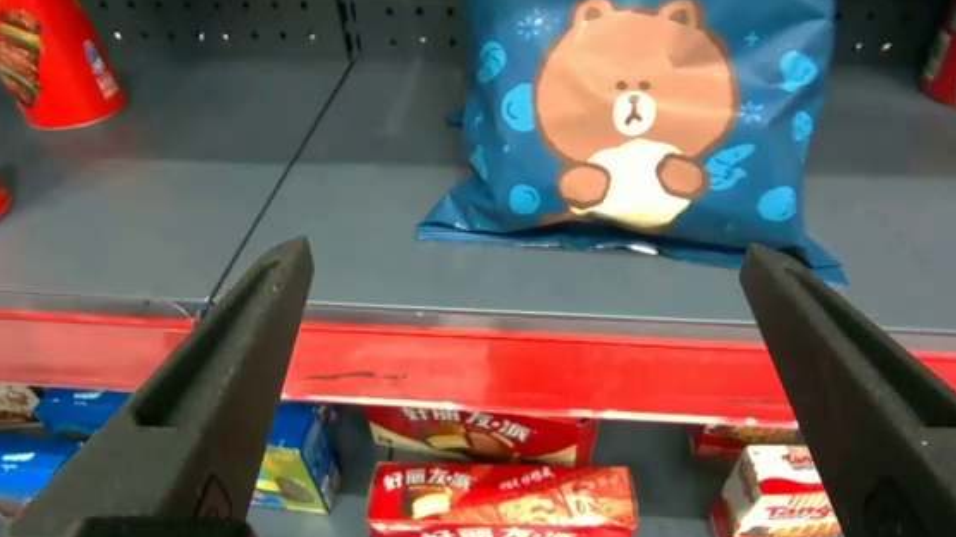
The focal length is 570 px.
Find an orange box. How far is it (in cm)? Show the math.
Position in the image: (465, 517)
Opposite edges: (370, 516), (635, 519)
Span in pixels = sqrt((635 - 370)^2 + (519 - 516)^2) = 265 px
Actual span: about 23.9 cm
Depth = focal length * actual span / span in pixels = 570 * 23.9 / 265 = 51.4 cm
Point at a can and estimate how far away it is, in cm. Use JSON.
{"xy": [21, 11], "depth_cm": 35.4}
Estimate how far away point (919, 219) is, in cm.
30.9
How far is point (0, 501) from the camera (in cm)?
54.2
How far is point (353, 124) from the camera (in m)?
0.390
